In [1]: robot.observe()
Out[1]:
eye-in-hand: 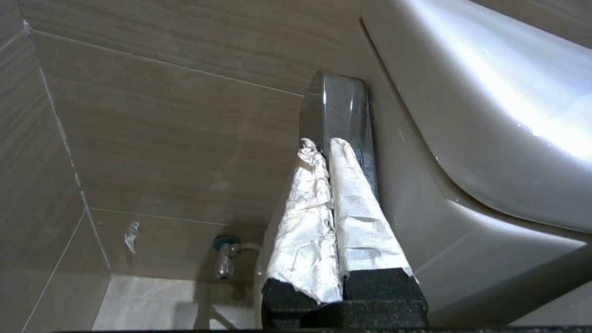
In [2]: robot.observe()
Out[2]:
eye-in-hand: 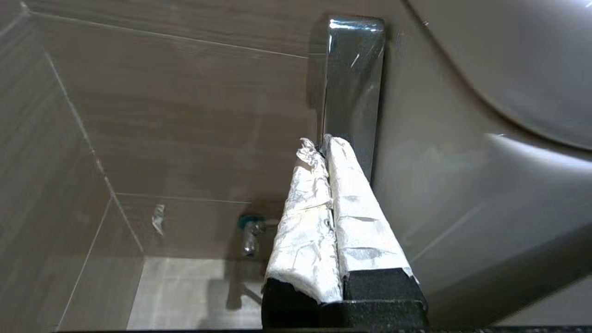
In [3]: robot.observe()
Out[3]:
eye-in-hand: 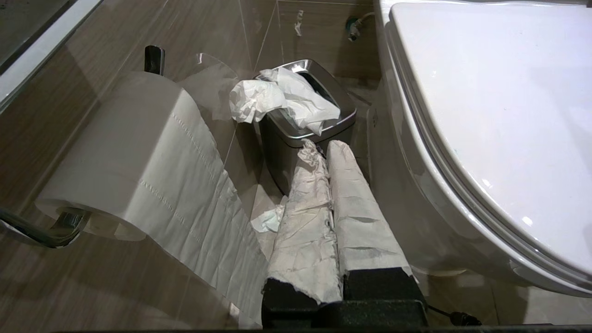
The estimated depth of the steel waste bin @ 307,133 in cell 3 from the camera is 58.3 cm.
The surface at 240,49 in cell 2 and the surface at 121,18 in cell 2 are 11.4 cm apart.
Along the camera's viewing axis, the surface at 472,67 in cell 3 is 44.4 cm out.
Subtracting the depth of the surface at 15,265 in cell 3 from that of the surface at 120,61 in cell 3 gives 7.1 cm.
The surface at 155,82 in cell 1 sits 33.1 cm from the camera.
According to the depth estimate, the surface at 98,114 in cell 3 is 18.0 cm from the camera.
